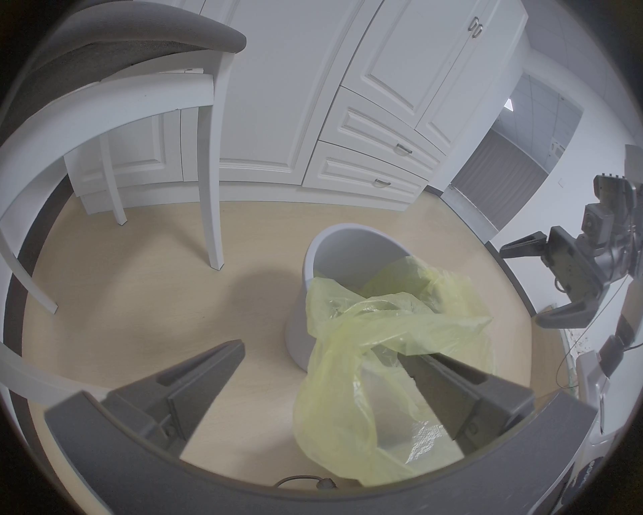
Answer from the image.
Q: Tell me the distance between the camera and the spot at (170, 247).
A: 36.6 centimeters.
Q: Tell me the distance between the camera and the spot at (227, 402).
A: 23.0 centimeters.
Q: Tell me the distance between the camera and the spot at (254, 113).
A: 35.8 centimeters.
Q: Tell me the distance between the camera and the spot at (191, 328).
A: 28.4 centimeters.
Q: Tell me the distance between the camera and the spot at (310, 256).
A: 19.7 centimeters.
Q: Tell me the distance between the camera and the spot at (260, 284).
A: 40.8 centimeters.
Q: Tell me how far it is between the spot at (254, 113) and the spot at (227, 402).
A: 65.3 centimeters.
